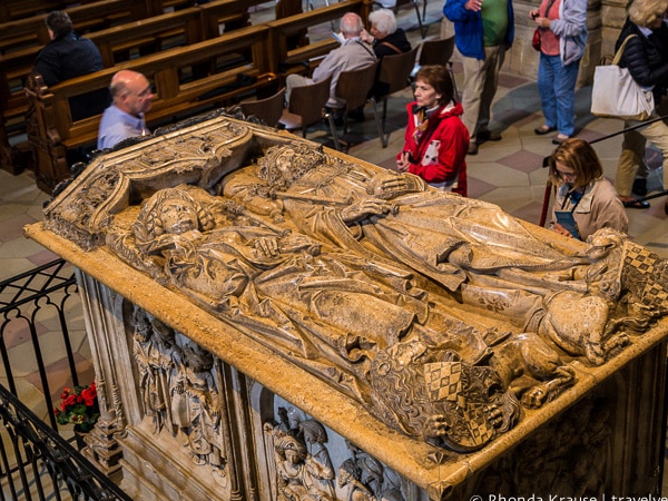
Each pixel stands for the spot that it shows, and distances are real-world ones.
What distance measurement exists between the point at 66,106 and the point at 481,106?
3039 millimetres

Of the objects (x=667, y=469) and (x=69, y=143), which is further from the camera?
(x=69, y=143)

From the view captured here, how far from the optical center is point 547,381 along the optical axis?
3.10 m

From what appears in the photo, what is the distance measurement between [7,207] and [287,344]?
458 cm

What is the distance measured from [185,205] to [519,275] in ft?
4.65

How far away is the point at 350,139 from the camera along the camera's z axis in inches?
313

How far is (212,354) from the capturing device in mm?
3835

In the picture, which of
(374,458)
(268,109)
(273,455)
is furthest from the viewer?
(268,109)

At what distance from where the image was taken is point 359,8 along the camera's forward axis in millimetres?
8498

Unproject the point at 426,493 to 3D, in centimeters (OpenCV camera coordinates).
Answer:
(28, 73, 304)

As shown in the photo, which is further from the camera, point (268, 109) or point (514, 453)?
point (268, 109)

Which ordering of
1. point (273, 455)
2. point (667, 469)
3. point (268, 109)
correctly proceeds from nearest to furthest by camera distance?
point (273, 455), point (667, 469), point (268, 109)

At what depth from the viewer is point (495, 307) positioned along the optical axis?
11.6 ft

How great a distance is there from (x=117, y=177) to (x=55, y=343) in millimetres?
1739

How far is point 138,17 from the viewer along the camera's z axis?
30.4ft

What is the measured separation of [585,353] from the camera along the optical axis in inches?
125

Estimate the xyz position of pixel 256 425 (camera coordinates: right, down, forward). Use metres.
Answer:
(-0.29, 0.65, 3.76)

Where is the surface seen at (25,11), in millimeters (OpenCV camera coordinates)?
(-2911, -2251, 9495)

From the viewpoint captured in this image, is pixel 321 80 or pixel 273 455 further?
pixel 321 80

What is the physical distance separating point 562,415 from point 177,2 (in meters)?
7.60

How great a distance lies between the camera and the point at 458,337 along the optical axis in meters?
3.21

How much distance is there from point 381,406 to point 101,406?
7.03 feet

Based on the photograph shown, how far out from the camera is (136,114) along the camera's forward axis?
523 centimetres
